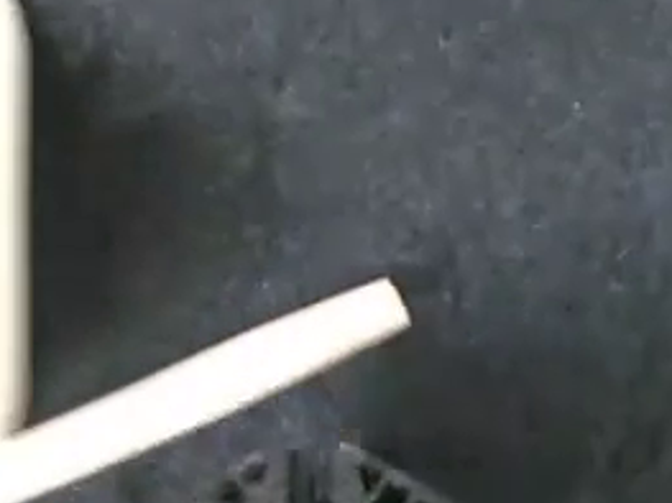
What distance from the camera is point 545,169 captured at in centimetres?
12.3

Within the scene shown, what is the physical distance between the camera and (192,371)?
13.2cm

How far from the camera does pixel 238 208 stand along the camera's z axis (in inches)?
5.10

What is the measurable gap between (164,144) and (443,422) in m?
0.044

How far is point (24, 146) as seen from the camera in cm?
13.5

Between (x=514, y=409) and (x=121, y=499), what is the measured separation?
0.157 feet

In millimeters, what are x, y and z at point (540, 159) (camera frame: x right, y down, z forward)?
(22, -10, 124)

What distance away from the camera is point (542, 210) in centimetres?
12.4

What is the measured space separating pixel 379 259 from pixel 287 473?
0.025m

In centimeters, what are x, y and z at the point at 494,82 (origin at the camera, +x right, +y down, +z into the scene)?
(1.7, -1.8, 12.4)

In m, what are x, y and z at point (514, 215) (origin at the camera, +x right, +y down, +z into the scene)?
(0.019, -0.004, 0.124)

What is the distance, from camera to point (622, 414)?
0.124 m

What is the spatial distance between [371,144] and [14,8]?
43 millimetres

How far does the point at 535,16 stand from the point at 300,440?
0.053 meters

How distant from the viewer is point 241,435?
0.132 metres

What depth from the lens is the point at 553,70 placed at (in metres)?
0.123

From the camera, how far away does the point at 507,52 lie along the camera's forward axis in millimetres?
123
